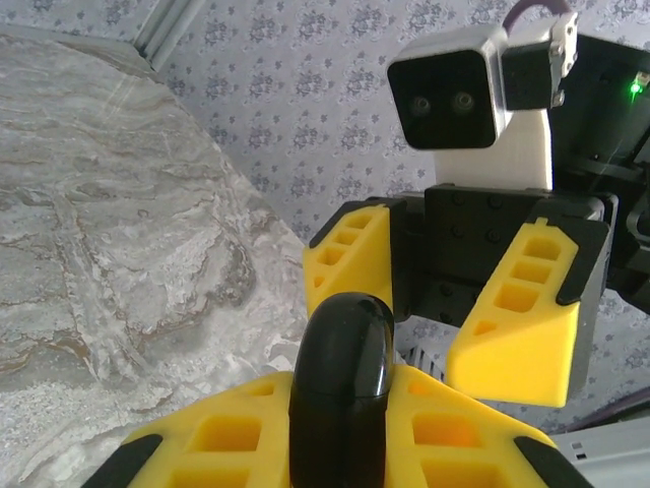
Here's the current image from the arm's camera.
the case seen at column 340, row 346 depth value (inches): 3.1
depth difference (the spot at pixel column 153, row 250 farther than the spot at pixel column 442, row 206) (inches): 9.9
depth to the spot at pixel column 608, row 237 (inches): 5.0
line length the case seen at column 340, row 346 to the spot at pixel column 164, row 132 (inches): 22.6
